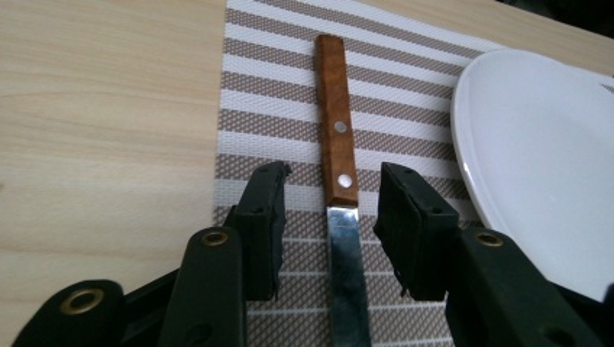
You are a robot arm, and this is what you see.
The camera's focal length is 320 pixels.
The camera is 11.6 cm above the work surface.
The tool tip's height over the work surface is 2.0 cm.
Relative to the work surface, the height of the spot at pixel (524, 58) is 1.8 cm.
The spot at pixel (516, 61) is 1.7 cm above the work surface.
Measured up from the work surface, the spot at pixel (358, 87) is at 0.0 cm.
